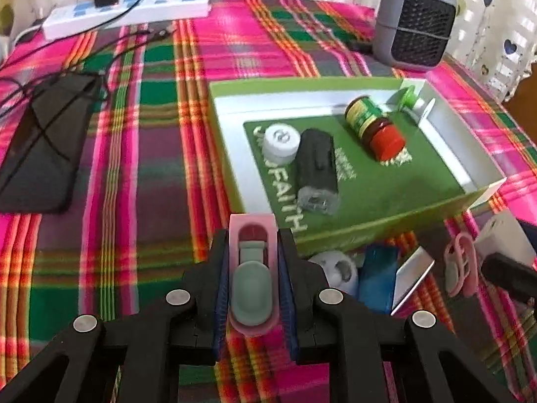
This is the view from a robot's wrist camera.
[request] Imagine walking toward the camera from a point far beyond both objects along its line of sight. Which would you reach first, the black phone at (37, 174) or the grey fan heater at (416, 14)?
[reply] the grey fan heater
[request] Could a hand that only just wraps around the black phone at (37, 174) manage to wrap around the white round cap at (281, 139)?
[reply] yes
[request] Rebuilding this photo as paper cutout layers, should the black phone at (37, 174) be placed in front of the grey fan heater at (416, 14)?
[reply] yes
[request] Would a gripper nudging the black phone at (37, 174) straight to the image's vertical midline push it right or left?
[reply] right
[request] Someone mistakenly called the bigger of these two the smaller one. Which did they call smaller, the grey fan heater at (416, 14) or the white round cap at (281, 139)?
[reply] the grey fan heater
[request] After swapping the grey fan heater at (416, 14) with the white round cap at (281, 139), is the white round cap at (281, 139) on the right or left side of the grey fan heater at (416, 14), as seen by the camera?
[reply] right
